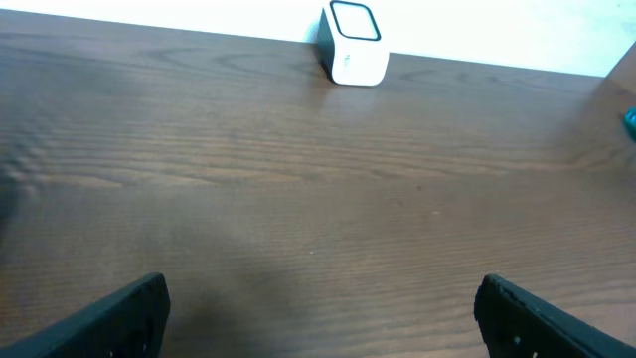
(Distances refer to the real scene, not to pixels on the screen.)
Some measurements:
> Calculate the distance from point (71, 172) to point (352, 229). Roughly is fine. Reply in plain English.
In the real scene, point (71, 172) and point (352, 229) are separated by 248 mm, point to point.
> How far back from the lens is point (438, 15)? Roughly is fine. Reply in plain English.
The image puts point (438, 15) at a depth of 613 mm.
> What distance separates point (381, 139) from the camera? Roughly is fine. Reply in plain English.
The range from the camera to point (381, 139) is 408 mm.
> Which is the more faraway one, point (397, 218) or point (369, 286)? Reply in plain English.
Between point (397, 218) and point (369, 286), the object deeper in the scene is point (397, 218).
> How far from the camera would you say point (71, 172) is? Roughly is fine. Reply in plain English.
The camera's distance to point (71, 172) comes out to 272 mm.
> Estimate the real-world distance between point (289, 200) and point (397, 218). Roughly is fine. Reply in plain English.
Point (397, 218) lies at a distance from point (289, 200) of about 107 mm.
